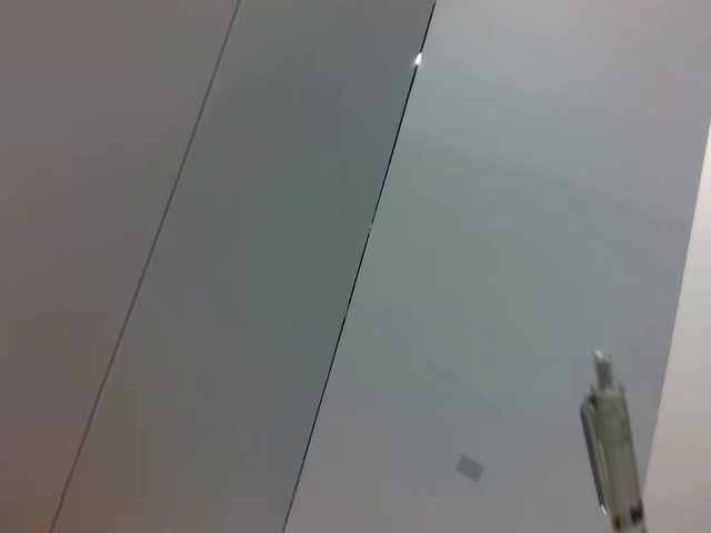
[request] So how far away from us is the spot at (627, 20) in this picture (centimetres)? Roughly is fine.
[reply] about 93 cm
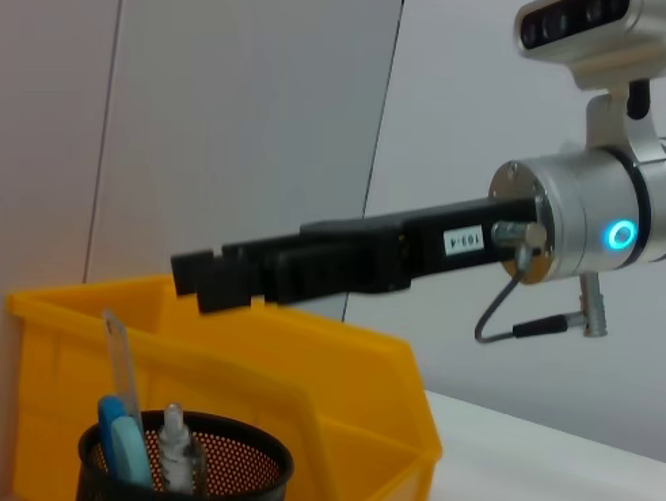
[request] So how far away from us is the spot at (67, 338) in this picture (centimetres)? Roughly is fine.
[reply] about 44 cm
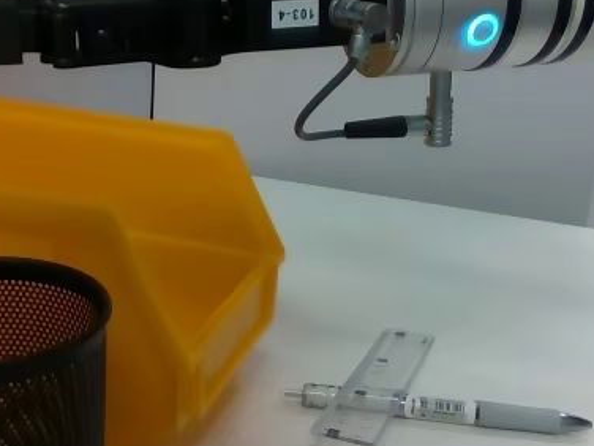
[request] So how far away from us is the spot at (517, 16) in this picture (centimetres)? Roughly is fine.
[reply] about 34 cm
